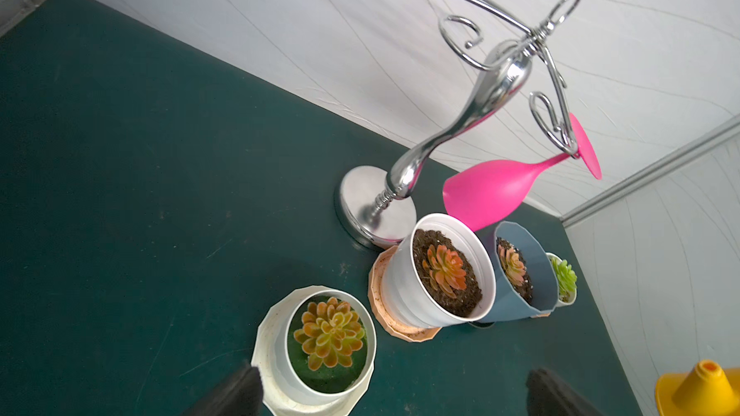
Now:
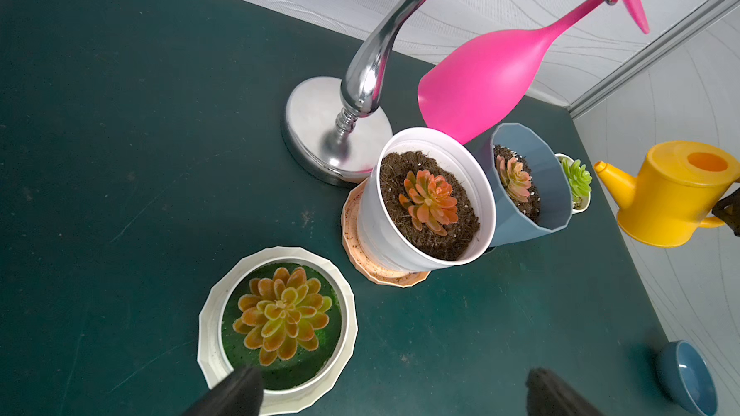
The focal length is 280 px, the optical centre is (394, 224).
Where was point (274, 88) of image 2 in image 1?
[333, 169]
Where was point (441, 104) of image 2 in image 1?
[459, 201]
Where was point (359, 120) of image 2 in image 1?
[393, 201]
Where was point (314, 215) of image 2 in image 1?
[349, 267]
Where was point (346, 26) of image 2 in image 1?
[390, 133]
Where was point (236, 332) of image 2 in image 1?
[295, 340]
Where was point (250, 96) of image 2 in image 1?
[316, 171]
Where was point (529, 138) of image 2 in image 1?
[525, 236]
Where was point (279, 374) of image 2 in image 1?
[317, 383]
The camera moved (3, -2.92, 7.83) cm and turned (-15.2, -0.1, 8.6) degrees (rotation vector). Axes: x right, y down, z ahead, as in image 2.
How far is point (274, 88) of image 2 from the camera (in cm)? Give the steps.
In image 1: (333, 169)
Lens distortion: small, but non-square pixels can throw off triangulation
Depth by eye: about 35.6 cm
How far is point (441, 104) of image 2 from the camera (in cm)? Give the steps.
In image 1: (459, 201)
Lens distortion: small, but non-square pixels can throw off triangulation
Depth by eye: about 27.0 cm
